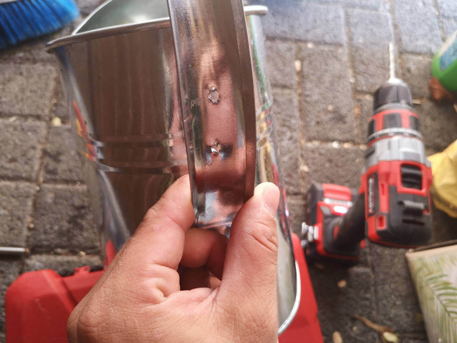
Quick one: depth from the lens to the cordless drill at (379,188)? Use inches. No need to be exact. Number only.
20
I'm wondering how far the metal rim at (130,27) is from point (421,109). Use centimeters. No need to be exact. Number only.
55
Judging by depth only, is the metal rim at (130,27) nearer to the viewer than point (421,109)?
Yep.
